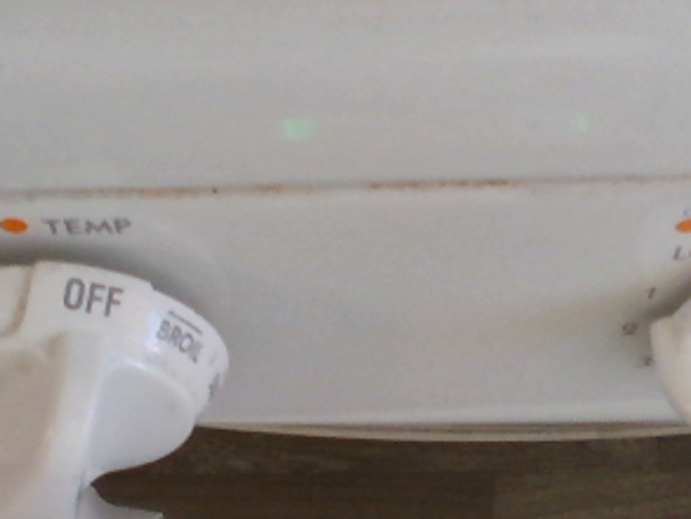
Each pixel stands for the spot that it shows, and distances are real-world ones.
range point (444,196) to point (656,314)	5.4 centimeters.
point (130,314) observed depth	21.7 centimeters.
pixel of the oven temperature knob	(45,369)
